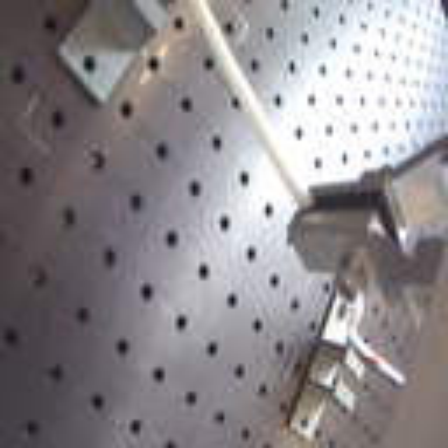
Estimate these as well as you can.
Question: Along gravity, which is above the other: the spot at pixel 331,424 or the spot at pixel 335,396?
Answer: The one that's higher is the spot at pixel 335,396.

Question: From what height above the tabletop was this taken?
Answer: The lens's height over the tabletop is 17 centimetres.

